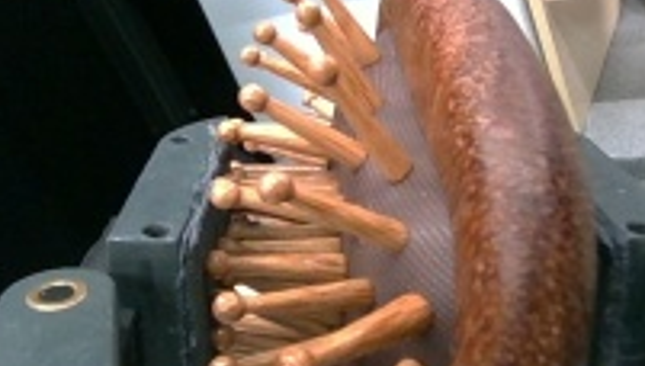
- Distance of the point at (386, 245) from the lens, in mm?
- Close to 88 mm.
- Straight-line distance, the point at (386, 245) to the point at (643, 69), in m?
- My estimate is 1.67 m.
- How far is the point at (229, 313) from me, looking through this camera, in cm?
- Maybe 9 cm.
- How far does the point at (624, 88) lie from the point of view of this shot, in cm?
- I'd say 155 cm.
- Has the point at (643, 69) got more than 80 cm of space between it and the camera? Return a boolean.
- true
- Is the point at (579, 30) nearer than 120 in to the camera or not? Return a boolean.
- true
